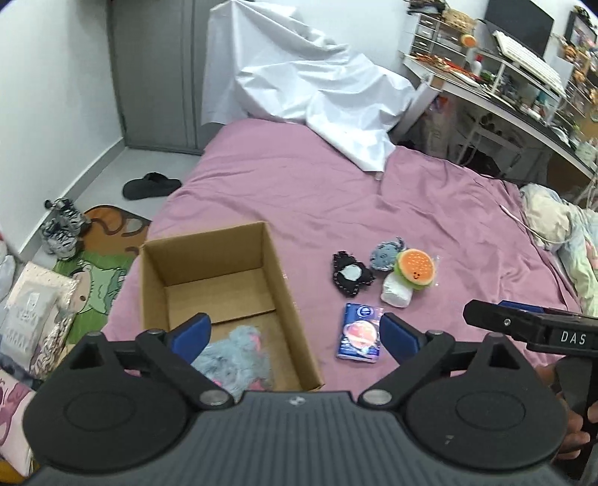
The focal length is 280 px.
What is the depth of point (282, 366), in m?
0.312
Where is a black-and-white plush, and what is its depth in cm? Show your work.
Position in the image: (350, 276)
Opposite edges: (333, 258), (361, 286)
Size in pixels = √((361 − 333)² + (286 − 258)²) = 40 px
True size ≈ 5.9 cm
Distance from the camera = focal length × true size ÷ size in pixels = 280 × 5.9 ÷ 40 = 41.3 cm
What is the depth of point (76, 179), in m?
1.041
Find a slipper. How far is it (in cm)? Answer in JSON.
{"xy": [154, 184], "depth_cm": 109.7}
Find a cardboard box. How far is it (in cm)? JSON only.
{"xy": [227, 274], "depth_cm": 38.0}
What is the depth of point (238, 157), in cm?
56.4
